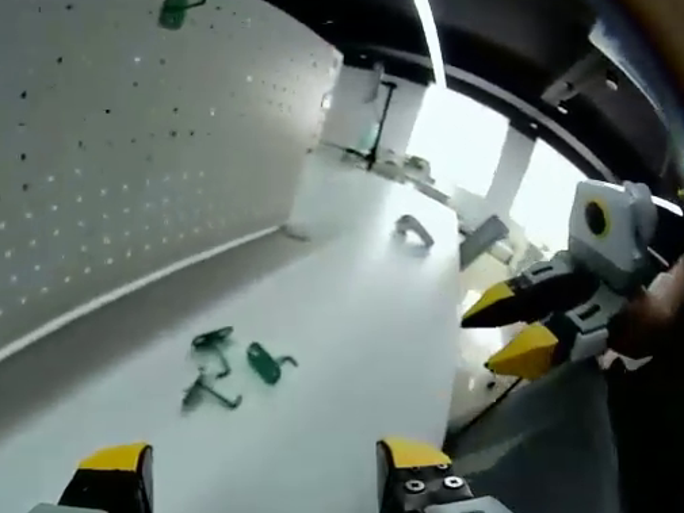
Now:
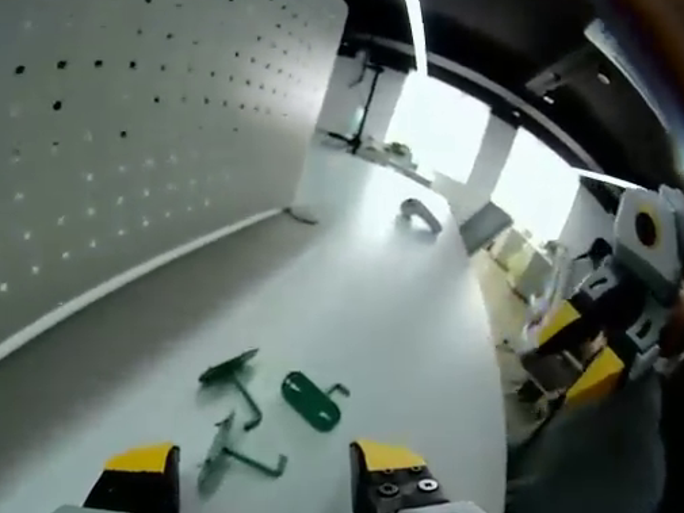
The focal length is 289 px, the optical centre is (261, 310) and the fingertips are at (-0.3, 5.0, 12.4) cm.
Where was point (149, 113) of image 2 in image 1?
[146, 133]
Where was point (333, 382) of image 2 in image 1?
[285, 354]
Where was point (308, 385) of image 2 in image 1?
[263, 353]
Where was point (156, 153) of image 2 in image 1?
[150, 174]
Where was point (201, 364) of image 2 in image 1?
[187, 339]
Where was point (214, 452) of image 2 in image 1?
[194, 385]
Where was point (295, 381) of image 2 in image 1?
[255, 349]
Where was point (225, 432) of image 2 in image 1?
[204, 375]
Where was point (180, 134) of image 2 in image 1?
[176, 154]
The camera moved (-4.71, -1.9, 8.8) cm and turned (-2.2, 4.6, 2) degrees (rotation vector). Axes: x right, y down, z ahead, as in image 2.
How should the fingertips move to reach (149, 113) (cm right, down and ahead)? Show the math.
Match in image 1: (146, 133)
Lens distortion: too large to triangulate
Depth: about 15.6 cm
Right of the camera: about -7.8 cm
Down from the camera: about -13.9 cm
Offset = (right, down, depth) - fingertips = (-7.8, -13.9, 15.6) - (-0.3, 5.0, 12.4) = (-7.5, -18.9, 3.2) cm
Between the fingers? no
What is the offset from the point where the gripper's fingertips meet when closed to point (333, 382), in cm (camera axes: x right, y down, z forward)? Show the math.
Match in image 1: (285, 354)
Lens distortion: small
With the camera's turn undone = (285, 354) rotated by (2.2, -4.6, -2) degrees = (263, 342)
Disparity in x = 263 - 333 = -70 px
Pixels from centre = 263 - 261 = 2 px
Depth = (focal length * move right - pixels from centre * move ahead) / disparity = (289 * (-4.71) - 2 * 8.8) / (-70) = (-1361.19 - 17.6) / (-70) = -1378.79 / (-70) = 19.7 cm
Right of the camera: about 5.2 cm
Down from the camera: about 5.1 cm
Offset = (right, down, depth) - fingertips = (5.2, 5.1, 19.7) - (-0.3, 5.0, 12.4) = (5.5, 0.1, 7.3) cm
Between the fingers? no
